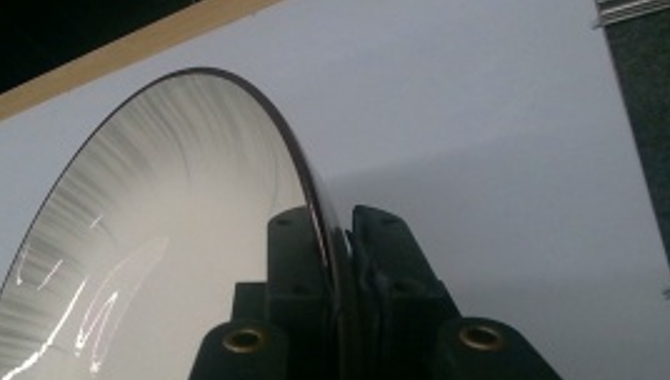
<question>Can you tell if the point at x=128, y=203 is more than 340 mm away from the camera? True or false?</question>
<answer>false</answer>
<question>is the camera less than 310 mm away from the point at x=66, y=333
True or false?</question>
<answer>true</answer>
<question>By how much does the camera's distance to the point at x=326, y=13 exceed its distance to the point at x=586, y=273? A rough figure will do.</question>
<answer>Close to 163 mm.</answer>
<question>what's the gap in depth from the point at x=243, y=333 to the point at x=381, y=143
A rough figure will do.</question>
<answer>188 mm behind.</answer>
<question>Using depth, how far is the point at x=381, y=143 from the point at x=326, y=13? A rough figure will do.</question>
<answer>About 129 mm.</answer>
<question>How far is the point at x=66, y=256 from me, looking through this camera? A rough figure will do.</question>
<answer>I'd estimate 192 mm.</answer>
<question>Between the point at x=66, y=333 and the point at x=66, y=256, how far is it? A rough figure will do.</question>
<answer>approx 29 mm</answer>
